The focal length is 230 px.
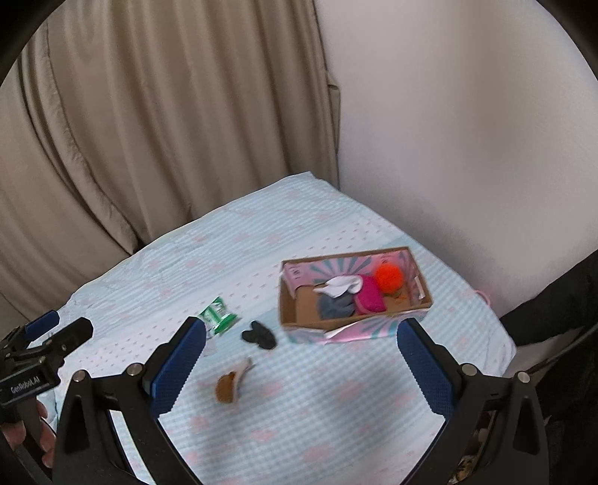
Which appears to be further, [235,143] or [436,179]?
[235,143]

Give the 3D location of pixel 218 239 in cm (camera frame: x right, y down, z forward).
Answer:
(-28.0, -4.9, 77.7)

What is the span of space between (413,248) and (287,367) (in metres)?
0.493

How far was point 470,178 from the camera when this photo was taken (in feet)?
1.602

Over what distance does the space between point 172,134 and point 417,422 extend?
3.702ft

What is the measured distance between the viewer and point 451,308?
18.68 inches

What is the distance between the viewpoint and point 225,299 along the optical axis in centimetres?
61.7

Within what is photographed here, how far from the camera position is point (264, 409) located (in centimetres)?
39.9

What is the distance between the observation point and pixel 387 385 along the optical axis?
15.27 inches

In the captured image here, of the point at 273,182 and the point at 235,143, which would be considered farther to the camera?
the point at 273,182

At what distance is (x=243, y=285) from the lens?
2.097 ft

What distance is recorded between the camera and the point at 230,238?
0.776 meters

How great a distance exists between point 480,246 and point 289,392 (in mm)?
672

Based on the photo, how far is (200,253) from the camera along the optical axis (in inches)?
29.48

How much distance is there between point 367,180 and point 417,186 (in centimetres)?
27.8

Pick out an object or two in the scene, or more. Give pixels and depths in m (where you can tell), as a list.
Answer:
- black sock (258,334): 0.510 m
- orange pom-pom (388,278): 0.509 m
- green-and-white packet (217,316): 0.549 m
- white cloth (342,284): 0.504 m
- bed (318,429): 0.353 m
- cardboard box (299,322)

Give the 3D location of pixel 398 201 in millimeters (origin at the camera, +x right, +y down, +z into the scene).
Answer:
(391, -202, 819)

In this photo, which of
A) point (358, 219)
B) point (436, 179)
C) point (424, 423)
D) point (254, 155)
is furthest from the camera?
point (254, 155)
